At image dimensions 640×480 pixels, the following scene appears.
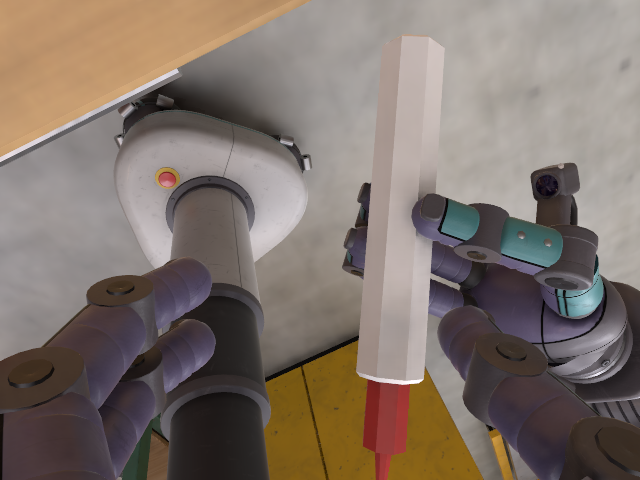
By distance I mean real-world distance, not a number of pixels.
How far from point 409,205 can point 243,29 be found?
124mm

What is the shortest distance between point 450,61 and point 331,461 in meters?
1.174

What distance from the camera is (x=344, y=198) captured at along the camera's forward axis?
1.311m

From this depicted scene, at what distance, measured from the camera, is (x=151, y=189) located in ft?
2.927

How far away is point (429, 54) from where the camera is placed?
0.397 ft

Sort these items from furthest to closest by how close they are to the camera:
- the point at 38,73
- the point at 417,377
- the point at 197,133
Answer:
the point at 197,133 → the point at 38,73 → the point at 417,377

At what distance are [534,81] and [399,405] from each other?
135.1 centimetres

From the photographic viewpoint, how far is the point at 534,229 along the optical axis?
111 mm

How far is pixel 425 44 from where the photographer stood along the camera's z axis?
121 mm

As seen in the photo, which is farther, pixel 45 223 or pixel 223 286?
pixel 45 223

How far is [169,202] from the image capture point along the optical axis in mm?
909

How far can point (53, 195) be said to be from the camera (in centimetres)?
111.8

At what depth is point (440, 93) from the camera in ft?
0.406

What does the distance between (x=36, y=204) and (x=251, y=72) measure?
2.117ft

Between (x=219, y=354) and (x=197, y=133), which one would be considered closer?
(x=219, y=354)

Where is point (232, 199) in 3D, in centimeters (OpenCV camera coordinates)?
(-17.9, -8.3, 89.4)

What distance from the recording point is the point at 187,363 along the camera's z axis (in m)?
0.087

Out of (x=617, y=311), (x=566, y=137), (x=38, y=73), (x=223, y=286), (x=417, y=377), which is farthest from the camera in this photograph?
(x=566, y=137)

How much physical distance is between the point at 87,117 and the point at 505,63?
1191 millimetres

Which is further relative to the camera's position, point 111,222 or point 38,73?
point 111,222

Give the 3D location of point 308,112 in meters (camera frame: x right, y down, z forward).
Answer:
(-0.030, -0.332, 1.141)

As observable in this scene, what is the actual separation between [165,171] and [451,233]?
84.8 centimetres

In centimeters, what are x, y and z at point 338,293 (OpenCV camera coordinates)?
(6.4, 18.6, 152.2)
